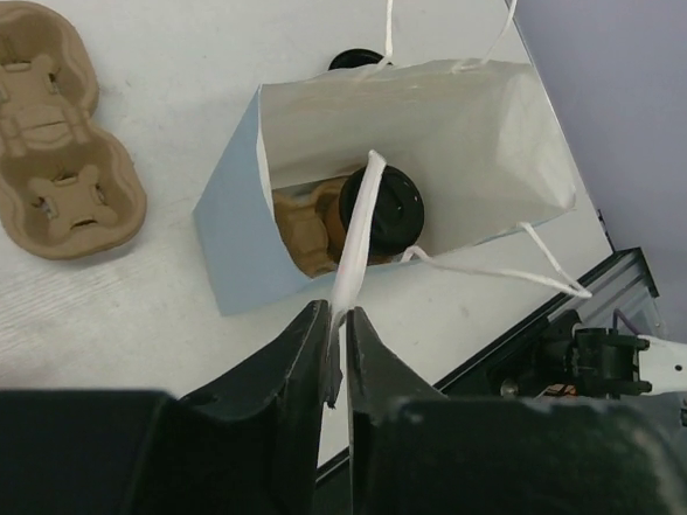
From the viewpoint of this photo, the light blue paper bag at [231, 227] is 33.2 centimeters away.
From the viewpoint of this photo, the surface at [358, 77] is 27.3 centimeters away.
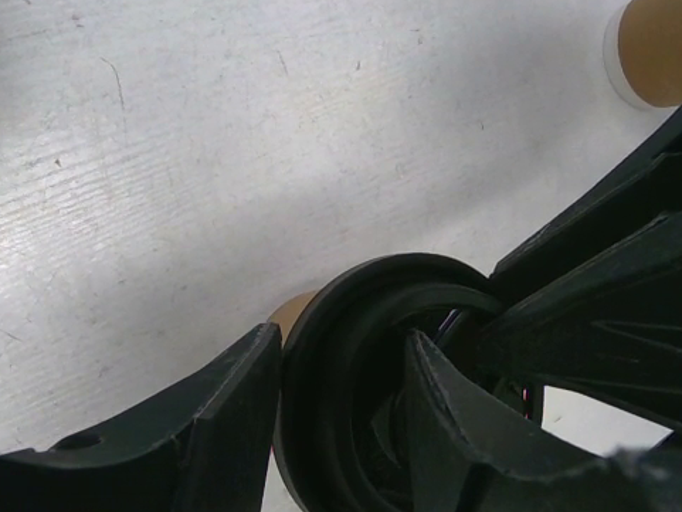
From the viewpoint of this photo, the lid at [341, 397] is 13.9 centimeters away.
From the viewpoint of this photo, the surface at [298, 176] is 24.6 centimeters away.
